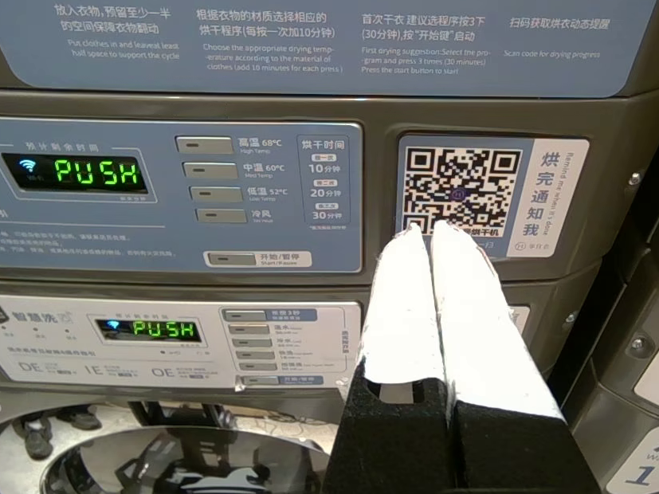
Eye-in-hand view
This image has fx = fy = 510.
I want to know how far the control panels @ (111, 194) is from the camera. Reply in plain English.
About 29.4 cm.
From where this photo was taken, how far away is point (64, 362)? Reply in plain English.
That's 41.6 cm.
Please report the distance between the lens and point (39, 0). Reply in plain English.
It's 22.8 cm away.
Distance of point (19, 398) from the lens? Reply in plain English.
That's 46.5 cm.
Camera-to-point (341, 297) range? Reply in plain English.
34.7 cm or so.
Straight-line distance, point (333, 281) to point (64, 362)? Reply in plain English.
Around 23.0 cm.
How far is point (429, 86) from me, looking through this camera? Reply in plain English.
Around 24.1 cm.
